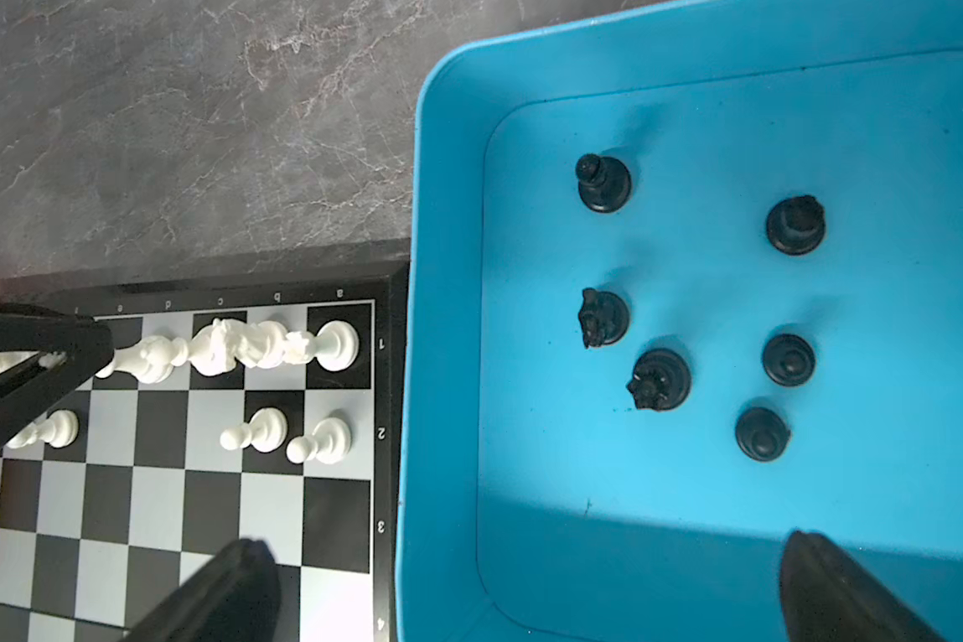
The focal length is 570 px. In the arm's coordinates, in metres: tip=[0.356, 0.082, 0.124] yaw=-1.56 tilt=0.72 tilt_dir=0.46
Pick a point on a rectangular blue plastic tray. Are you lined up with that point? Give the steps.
Rectangular blue plastic tray: pixel (955, 93)
Where the gripper would land if lowered vertically: (633, 447)
Error right in the picture: about 0.105 m
Error up in the picture: about 0.105 m
Picture right, in the arm's axes = (cos(yaw), sin(yaw)) = (cos(-1.56), sin(-1.56)) = (0.011, -1.000)
Picture up, in the arm's axes = (-sin(yaw), cos(yaw)) = (1.000, 0.011)
Move = error right * picture right + error up * picture up = 0.105 * (0.011, -1.000) + 0.105 * (1.000, 0.011) = (0.106, -0.104) m
Target = tip + move = (0.356, 0.082) + (0.106, -0.104) = (0.462, -0.022) m
Length of the move = sqrt(0.106^2 + (-0.104)^2) = 0.148 m
Lined up (within 0.02 m)? 0.148 >= 0.02, so no
